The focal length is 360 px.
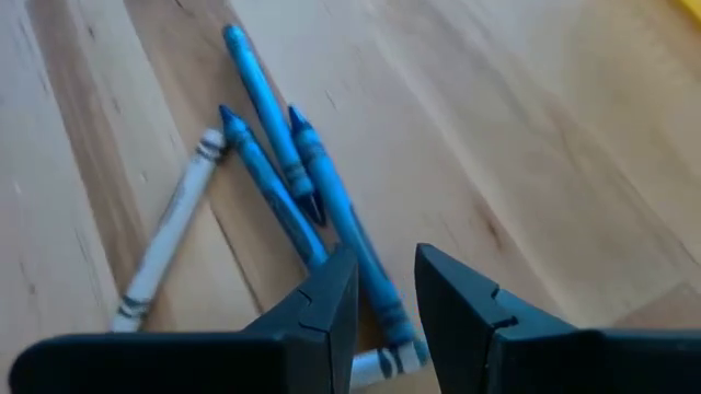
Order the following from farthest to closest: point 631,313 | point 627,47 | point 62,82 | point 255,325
point 62,82
point 627,47
point 631,313
point 255,325

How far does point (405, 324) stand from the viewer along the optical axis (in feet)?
0.365

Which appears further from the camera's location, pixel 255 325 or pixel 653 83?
pixel 653 83

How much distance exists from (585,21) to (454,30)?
0.049 m

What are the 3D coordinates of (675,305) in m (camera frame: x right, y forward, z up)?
(0.097, 0.108, -0.034)

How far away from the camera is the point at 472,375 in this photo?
0.218ft

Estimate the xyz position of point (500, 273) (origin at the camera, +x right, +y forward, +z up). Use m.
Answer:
(0.047, 0.116, -0.025)

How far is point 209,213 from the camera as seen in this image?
13.3cm

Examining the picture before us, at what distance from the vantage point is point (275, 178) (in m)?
0.128

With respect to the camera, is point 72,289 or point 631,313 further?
point 72,289

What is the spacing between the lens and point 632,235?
11.4 centimetres

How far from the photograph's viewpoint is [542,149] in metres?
0.124

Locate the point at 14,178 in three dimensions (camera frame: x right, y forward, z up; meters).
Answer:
(-0.143, 0.147, 0.007)

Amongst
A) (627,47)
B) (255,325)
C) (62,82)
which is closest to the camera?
(255,325)

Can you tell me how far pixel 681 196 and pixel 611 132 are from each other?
0.029 meters

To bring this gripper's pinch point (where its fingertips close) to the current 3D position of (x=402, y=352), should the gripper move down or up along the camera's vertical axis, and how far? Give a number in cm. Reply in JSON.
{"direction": "down", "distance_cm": 3.0}

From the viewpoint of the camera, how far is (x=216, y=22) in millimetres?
155

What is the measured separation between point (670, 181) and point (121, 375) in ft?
0.503

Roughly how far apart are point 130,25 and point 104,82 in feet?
0.097

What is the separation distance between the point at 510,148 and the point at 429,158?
0.094ft

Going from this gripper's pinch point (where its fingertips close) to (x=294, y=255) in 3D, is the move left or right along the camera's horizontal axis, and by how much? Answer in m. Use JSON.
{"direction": "left", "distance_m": 0.033}

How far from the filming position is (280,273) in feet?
0.408

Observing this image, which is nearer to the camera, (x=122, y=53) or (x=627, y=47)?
(x=627, y=47)

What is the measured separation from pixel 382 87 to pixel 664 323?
0.120m

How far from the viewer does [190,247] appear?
0.130m

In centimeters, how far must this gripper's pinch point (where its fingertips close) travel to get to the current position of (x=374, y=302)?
1.7

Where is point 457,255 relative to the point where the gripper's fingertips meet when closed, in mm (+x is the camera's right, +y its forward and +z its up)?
(23, 10, -1)
